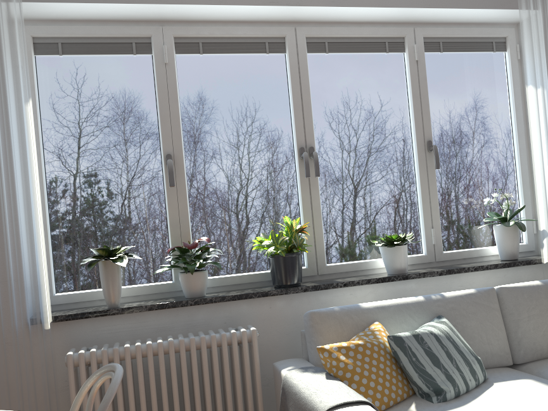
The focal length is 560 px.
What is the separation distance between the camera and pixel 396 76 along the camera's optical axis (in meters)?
3.47

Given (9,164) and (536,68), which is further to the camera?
(536,68)

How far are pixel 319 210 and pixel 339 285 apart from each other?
0.49 m

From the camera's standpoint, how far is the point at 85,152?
3.04m

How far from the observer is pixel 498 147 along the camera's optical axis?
3599mm

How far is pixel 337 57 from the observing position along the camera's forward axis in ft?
11.1

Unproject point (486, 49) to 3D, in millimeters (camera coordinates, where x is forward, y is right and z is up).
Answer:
(3612, 1370, 1006)

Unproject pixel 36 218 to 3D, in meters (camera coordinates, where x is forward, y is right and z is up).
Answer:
(2.64, -1.10, -0.06)

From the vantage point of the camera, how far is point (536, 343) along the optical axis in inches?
111

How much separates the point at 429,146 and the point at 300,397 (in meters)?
1.89

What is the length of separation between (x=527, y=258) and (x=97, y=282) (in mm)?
2515

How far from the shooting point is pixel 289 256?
297 cm

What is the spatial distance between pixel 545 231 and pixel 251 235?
174 cm

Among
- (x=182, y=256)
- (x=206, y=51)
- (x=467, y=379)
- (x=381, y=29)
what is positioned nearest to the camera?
(x=467, y=379)

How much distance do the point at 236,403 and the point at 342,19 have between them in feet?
7.32

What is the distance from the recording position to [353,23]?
3400 millimetres

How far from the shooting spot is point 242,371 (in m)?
2.79

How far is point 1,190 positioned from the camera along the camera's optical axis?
2.64 metres

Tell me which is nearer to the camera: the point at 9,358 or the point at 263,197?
the point at 9,358

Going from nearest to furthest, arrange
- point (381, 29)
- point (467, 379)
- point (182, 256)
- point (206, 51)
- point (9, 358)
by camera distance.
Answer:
point (467, 379)
point (9, 358)
point (182, 256)
point (206, 51)
point (381, 29)

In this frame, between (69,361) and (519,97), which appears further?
(519,97)

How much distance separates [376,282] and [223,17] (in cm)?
169

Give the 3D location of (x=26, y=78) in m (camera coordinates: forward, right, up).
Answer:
(2.68, -1.15, 0.59)
